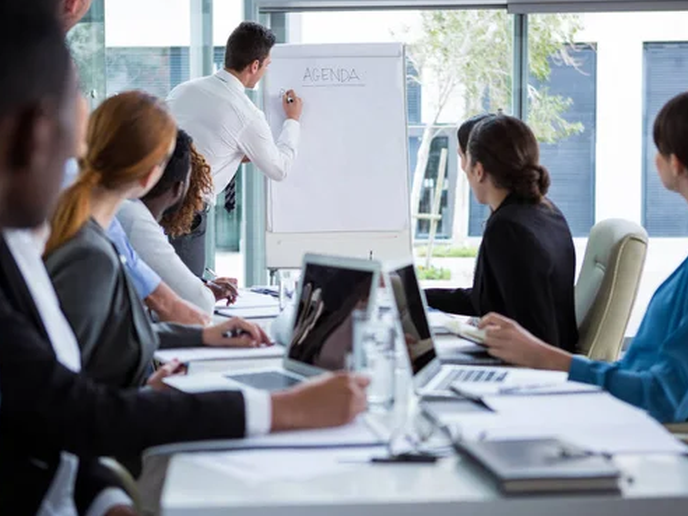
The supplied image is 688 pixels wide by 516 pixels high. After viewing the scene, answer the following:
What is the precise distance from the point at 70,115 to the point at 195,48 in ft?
18.8

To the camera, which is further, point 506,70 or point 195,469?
point 506,70

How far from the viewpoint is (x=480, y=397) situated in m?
2.12

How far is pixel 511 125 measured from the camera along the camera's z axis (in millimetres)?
3428

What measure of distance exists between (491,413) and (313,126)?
12.2ft

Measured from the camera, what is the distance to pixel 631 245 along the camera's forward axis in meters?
3.24

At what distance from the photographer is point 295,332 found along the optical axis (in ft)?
7.85

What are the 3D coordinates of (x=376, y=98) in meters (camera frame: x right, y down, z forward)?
(0.17, -0.81, 5.57)

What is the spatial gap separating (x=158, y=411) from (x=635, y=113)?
553 centimetres

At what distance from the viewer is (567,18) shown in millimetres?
6562

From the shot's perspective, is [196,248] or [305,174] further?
[305,174]

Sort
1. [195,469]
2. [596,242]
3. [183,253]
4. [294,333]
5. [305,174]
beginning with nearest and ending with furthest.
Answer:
[195,469] → [294,333] → [596,242] → [183,253] → [305,174]

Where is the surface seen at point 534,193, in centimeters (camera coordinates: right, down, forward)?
(58, -20, 336)

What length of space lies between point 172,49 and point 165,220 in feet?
9.17

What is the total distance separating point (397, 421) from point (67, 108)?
3.43 ft

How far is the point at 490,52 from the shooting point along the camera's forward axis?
6.62 meters

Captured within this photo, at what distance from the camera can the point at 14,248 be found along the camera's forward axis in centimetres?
177

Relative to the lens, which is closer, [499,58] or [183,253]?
[183,253]

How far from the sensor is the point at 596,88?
6680 millimetres

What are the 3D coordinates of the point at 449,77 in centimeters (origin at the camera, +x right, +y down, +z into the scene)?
(64, -110, 670)

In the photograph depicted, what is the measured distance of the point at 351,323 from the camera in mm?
2129

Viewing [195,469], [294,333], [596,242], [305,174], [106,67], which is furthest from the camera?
[106,67]

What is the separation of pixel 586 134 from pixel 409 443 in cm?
524
